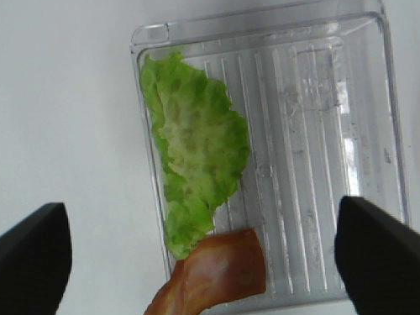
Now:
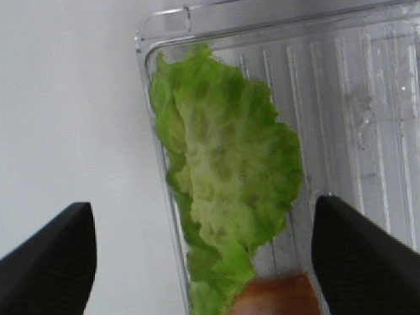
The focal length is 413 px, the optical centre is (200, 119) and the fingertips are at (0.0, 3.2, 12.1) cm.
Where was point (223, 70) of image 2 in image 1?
[192, 71]
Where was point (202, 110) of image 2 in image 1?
[176, 99]
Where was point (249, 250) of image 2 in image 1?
[210, 208]
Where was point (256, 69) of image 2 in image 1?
[216, 72]
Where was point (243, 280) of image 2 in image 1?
[204, 231]
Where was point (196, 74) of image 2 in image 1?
[172, 73]
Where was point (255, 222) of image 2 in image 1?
[214, 186]
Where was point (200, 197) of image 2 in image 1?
[173, 164]
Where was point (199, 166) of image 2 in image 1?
[173, 141]
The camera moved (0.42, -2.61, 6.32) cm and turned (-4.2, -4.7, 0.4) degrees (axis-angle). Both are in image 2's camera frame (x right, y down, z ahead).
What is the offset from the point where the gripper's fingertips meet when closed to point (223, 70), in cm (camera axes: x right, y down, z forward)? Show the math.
In image 1: (192, 71)
Lens distortion: small
Without the rotation = (192, 71) rotated by (4.2, 4.7, -0.4) degrees = (226, 40)
Shift in y = 40 − 70 = -30 px
Pixels from centre = 40 − 119 = -79 px
Depth = (focal length × move down − pixels from centre × move ahead) / shift = (413 × (-2.61) − (-79) × 6.32) / (-30) = (-1077.93 − (-499.28)) / (-30) = -578.65 / (-30) = 19.3 cm
Right of the camera = (x − centre x) × depth / focal length = (223 − 200) × 19.3 / 413 = 1.1 cm
Down from the camera = (y − centre y) × depth / focal length = (70 − 119) × 19.3 / 413 = -2.3 cm
Offset = (right, down, depth) − fingertips = (1.1, -2.3, 19.3) − (0.0, 3.2, 12.1) = (1.1, -5.5, 7.2) cm
If I closed now, would that point be between the fingertips? no
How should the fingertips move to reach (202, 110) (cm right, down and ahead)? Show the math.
In image 1: (176, 99)
Lens distortion: small
Without the rotation = (176, 99) rotated by (4.2, 4.7, -0.4) degrees = (210, 69)
Shift in y = 69 − 110 = -41 px
Pixels from centre = 69 − 119 = -50 px
Depth = (focal length × move down − pixels from centre × move ahead) / shift = (413 × (-2.61) − (-50) × 6.32) / (-41) = (-1077.93 − (-316)) / (-41) = -761.93 / (-41) = 18.6 cm
Right of the camera = (x − centre x) × depth / focal length = (202 − 200) × 18.6 / 413 = 0.1 cm
Down from the camera = (y − centre y) × depth / focal length = (110 − 119) × 18.6 / 413 = -0.4 cm
Offset = (right, down, depth) − fingertips = (0.1, -0.4, 18.6) − (0.0, 3.2, 12.1) = (0.1, -3.6, 6.5) cm
If I closed now, would that point be between the fingertips? no
